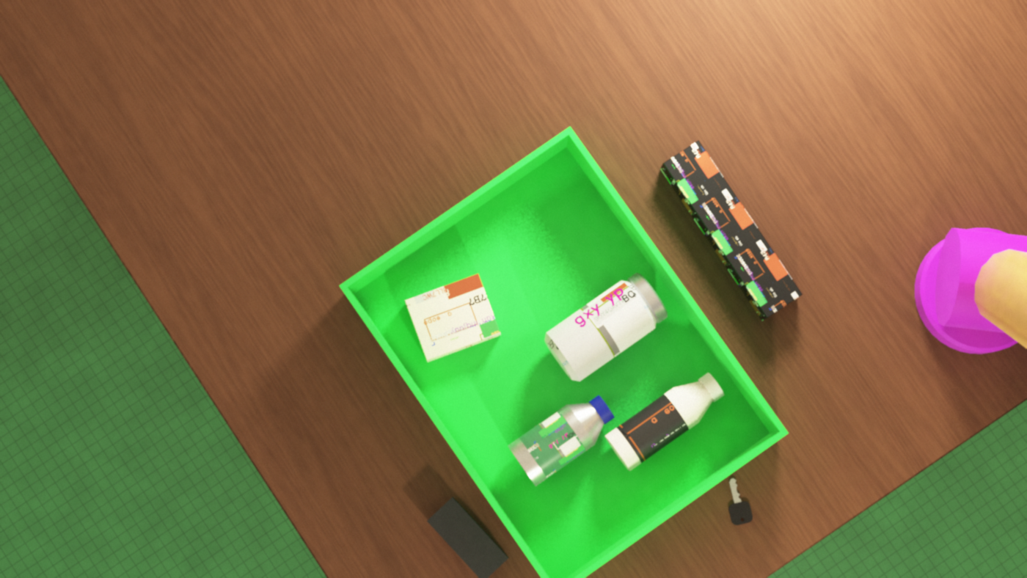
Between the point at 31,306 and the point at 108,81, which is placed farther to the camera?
the point at 31,306

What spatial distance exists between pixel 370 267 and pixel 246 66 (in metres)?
0.288

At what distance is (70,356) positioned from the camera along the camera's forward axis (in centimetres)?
283.1

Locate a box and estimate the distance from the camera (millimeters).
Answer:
[452,317], 1898 millimeters

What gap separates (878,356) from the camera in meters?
1.924

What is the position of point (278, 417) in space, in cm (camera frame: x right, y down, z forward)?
(-25.8, 14.1, 191.6)

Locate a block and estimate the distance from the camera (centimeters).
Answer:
(467,539), 187.9 centimeters

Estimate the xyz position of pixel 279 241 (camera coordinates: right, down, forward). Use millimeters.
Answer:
(-259, -52, 1936)

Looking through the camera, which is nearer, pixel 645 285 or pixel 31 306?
pixel 645 285

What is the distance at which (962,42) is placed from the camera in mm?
1961

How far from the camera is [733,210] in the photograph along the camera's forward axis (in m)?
1.903

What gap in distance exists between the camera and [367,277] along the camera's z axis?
6.179 ft

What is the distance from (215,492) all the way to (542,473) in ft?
3.551

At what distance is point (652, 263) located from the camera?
1912 millimetres

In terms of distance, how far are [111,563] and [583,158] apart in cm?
129.8

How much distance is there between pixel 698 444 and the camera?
75.23 inches

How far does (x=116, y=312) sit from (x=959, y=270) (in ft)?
5.003

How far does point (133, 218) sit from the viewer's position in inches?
76.33
